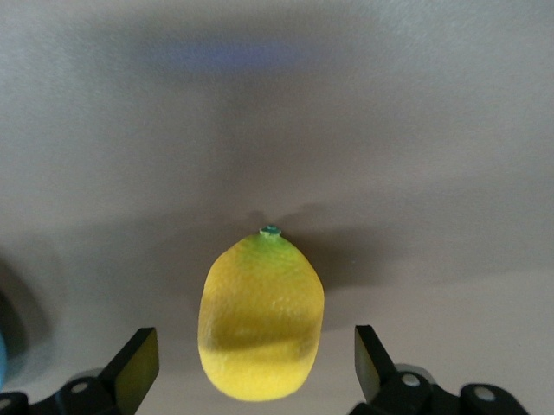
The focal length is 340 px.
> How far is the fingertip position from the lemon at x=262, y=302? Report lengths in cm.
2.8 cm
